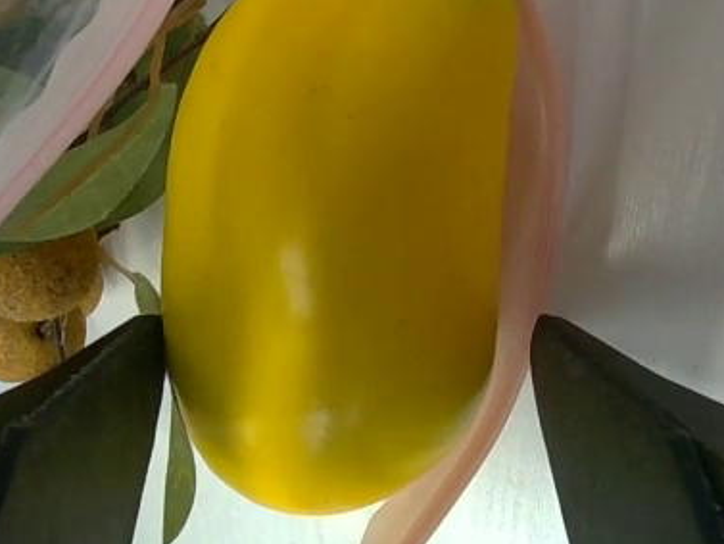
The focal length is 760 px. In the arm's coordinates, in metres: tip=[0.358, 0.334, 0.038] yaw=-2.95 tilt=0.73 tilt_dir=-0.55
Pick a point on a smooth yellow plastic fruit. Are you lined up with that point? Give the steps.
Smooth yellow plastic fruit: at (340, 208)
Where the gripper would land if it went straight down: (346, 333)
Offset right in the picture ~ 0.015 m
Offset up in the picture ~ 0.038 m
Picture right, in the arm's axes = (cos(yaw), sin(yaw)) = (cos(-2.95), sin(-2.95)) = (-0.982, -0.190)
Picture up, in the arm's axes = (-sin(yaw), cos(yaw)) = (0.190, -0.982)
Move = offset right * picture right + offset up * picture up = 0.015 * (-0.982, -0.190) + 0.038 * (0.190, -0.982) = (-0.008, -0.040) m
Target = tip + move = (0.358, 0.334) + (-0.008, -0.040) = (0.350, 0.294) m
Distance to move = sqrt((-0.008)**2 + (-0.040)**2) = 0.041 m
Lined up (within 0.02 m)? 0.041 >= 0.02, so no
